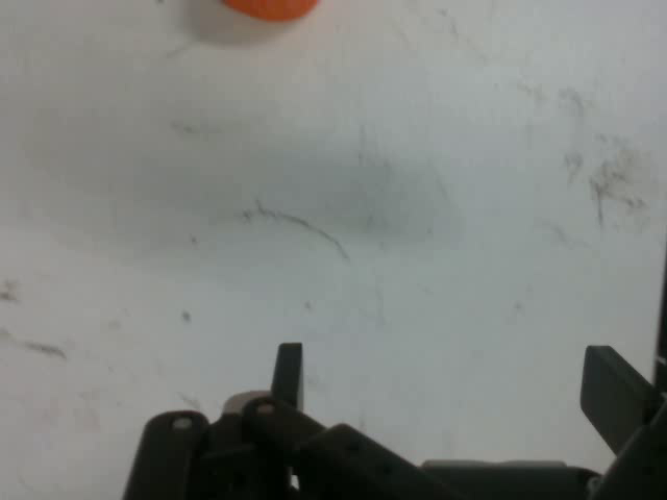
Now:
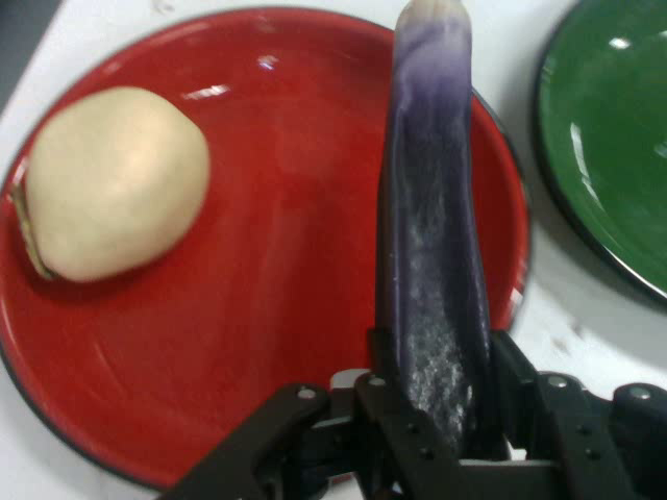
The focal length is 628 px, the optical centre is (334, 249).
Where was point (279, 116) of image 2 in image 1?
out of view
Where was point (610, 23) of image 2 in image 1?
out of view
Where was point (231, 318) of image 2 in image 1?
out of view
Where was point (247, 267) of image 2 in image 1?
out of view
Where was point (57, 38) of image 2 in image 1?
out of view
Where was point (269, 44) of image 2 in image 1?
out of view
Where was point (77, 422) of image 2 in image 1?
out of view
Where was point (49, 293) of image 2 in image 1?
out of view
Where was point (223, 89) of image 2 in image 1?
out of view
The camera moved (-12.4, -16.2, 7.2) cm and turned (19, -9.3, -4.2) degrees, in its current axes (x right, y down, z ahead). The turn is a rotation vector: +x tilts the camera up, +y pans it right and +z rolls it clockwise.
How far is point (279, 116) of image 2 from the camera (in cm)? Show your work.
In image 1: out of view, so can't triangulate
Depth ≈ 33.6 cm
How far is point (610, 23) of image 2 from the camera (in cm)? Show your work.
In image 1: out of view, so can't triangulate
Depth ≈ 33.5 cm
